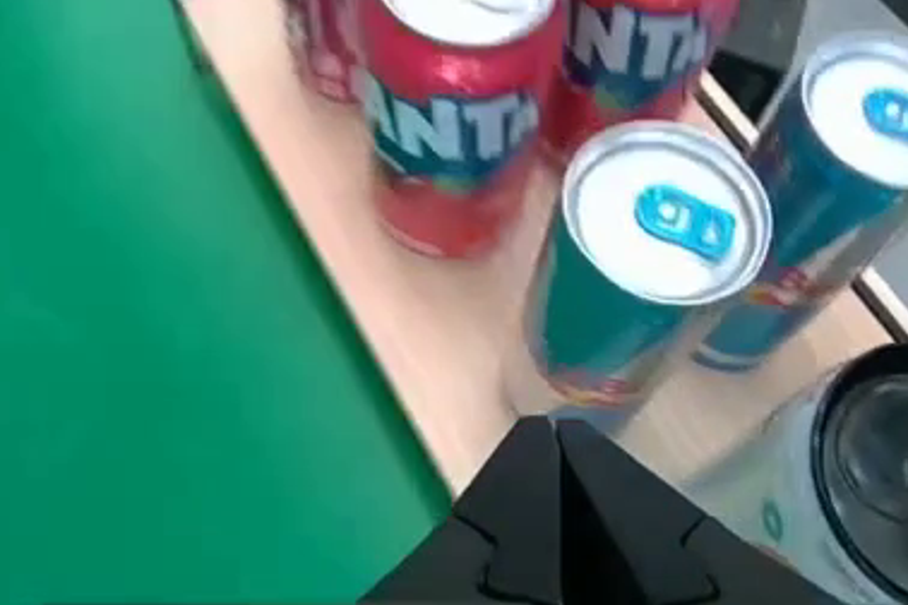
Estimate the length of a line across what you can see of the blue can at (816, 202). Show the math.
True size ≈ 4.9 cm
Edges: (760, 140), (870, 261)
Apparent size = √((870 − 760)² + (261 − 140)²) = 164 px
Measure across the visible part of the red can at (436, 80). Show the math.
True size ≈ 6.1 cm
Edges: (361, 78), (548, 85)
Apparent size = √((548 − 361)² + (85 − 78)²) = 187 px
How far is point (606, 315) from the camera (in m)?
0.192
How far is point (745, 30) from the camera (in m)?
0.836
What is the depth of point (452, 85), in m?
0.235
